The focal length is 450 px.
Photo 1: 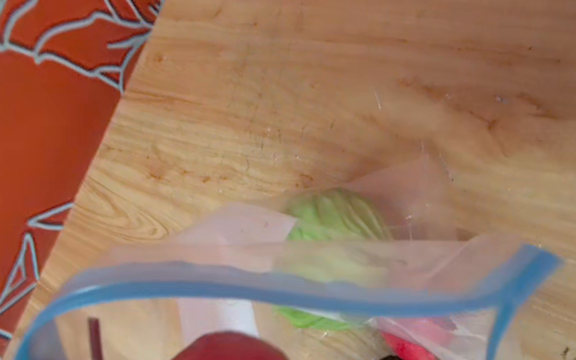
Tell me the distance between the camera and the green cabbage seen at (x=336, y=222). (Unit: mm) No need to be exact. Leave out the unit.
296

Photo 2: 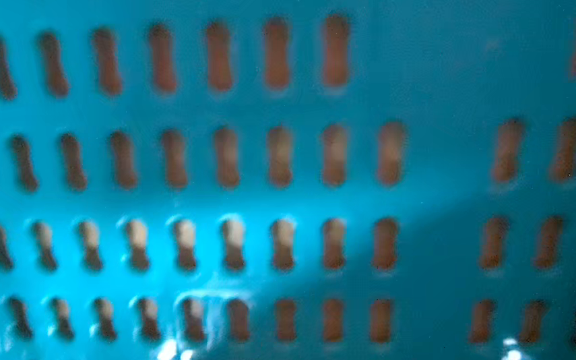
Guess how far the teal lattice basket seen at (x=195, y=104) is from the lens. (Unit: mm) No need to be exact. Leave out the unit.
76

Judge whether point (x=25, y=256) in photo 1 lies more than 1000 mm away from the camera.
No.

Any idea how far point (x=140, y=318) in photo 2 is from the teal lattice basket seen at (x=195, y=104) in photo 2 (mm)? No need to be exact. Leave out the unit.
44

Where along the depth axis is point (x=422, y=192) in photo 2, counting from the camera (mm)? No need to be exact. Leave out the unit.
79

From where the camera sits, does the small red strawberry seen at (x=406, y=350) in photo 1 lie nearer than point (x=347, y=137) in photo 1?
Yes.

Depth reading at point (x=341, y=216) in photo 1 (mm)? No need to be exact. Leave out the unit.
299

